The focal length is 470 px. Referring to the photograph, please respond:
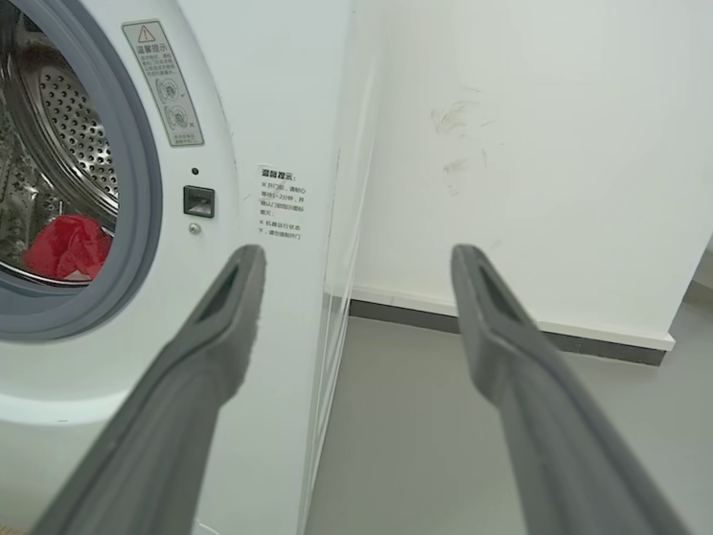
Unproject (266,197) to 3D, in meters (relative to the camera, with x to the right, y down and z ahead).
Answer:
(-0.060, -0.047, 0.313)

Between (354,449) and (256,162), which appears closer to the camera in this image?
(256,162)

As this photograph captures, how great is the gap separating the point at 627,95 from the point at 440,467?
69.9 centimetres

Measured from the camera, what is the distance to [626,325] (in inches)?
39.71

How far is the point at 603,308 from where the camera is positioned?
39.21 inches

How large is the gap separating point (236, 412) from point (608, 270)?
82.6cm

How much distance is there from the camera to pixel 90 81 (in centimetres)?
30.6

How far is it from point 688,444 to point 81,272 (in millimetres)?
1011

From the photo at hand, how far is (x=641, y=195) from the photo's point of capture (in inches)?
34.73

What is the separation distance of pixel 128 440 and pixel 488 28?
876 millimetres

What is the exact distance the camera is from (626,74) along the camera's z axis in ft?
2.591

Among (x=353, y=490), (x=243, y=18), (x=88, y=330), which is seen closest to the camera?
(x=243, y=18)

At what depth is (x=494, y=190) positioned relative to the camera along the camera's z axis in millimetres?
912

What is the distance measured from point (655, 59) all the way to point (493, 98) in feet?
0.894

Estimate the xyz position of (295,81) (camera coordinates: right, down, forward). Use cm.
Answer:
(-3.6, -11.2, 27.5)

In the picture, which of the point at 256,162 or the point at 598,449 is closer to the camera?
the point at 598,449

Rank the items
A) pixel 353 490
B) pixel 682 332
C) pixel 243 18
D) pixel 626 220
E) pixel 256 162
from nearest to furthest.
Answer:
1. pixel 243 18
2. pixel 256 162
3. pixel 353 490
4. pixel 626 220
5. pixel 682 332

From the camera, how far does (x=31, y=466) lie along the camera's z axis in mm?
485

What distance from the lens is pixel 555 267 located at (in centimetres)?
96.9

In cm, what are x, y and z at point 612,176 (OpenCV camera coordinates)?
(47.6, -16.9, 87.3)

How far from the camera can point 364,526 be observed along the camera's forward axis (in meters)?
0.660

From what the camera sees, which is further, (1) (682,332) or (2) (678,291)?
(1) (682,332)

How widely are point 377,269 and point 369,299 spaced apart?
7.1 centimetres
